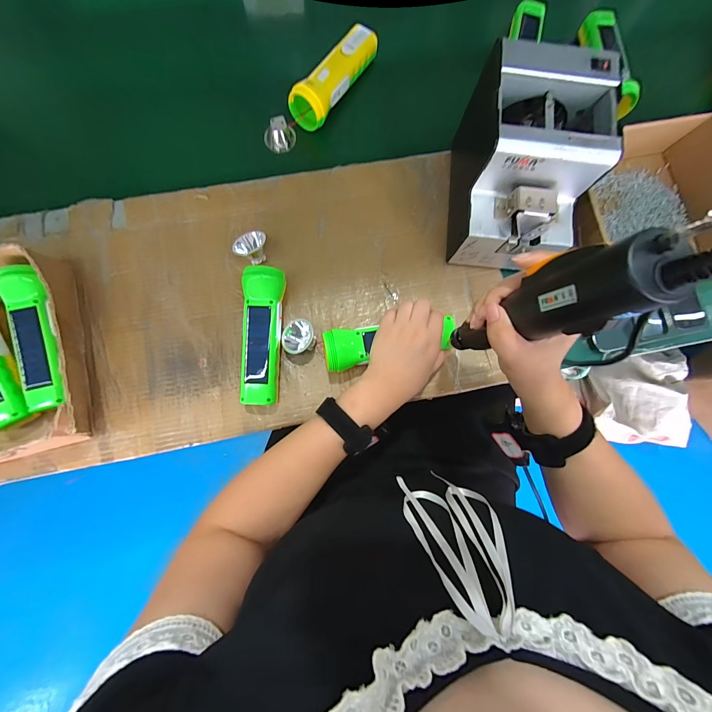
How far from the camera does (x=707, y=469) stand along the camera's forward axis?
3.801 ft

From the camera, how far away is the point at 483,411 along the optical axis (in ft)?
1.61

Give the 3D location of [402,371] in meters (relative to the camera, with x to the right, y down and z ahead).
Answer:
(0.051, 0.017, 0.348)

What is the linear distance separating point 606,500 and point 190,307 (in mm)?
512

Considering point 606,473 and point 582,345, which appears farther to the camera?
point 582,345

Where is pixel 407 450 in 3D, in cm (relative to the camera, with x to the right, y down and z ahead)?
(8.4, 15.4, 51.8)

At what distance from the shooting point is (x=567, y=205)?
1.217ft

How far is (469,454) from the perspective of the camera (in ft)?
1.58

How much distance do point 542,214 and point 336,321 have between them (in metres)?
0.26

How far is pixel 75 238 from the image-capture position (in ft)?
1.38

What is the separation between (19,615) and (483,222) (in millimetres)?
1795

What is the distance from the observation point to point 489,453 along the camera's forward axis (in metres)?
0.47

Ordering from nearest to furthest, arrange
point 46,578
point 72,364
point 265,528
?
point 265,528 < point 72,364 < point 46,578

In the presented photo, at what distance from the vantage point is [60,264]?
0.40 metres

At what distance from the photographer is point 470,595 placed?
17.4 cm

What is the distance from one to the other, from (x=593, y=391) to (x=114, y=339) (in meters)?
1.26

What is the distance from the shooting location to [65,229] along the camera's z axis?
1.383 ft

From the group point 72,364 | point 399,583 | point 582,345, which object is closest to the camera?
point 399,583

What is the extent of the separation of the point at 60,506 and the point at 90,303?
113.7cm

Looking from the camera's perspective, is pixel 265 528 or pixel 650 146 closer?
pixel 265 528

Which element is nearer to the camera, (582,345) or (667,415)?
(582,345)

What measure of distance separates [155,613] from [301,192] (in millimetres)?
462

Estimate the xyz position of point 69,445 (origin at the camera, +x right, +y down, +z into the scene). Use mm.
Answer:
(-341, 106, 380)
